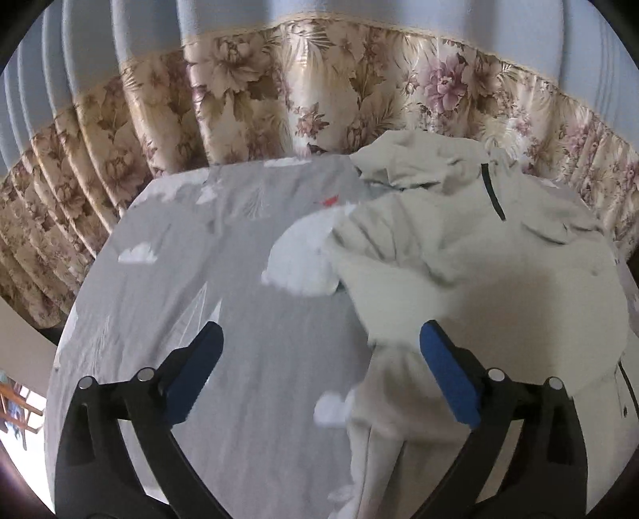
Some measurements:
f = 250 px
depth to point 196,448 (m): 0.126
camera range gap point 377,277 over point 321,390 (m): 0.026
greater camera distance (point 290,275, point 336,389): point 290,275
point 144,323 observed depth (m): 0.197
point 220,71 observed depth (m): 0.301
